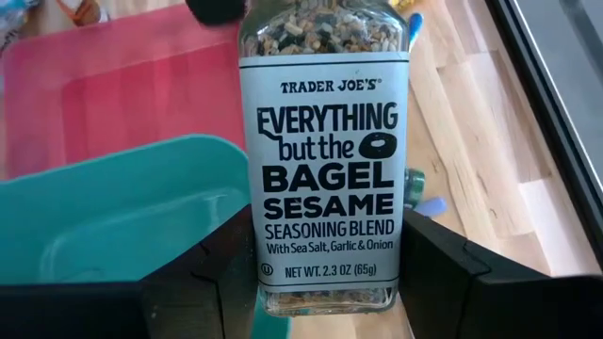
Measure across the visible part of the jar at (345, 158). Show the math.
Actual size: about 4.1 cm
Opposite edges: (249, 158), (404, 158)
Size in the image = 404 - 249 = 155 px
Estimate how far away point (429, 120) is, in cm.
36.9
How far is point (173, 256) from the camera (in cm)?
33.1
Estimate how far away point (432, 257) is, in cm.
7.2
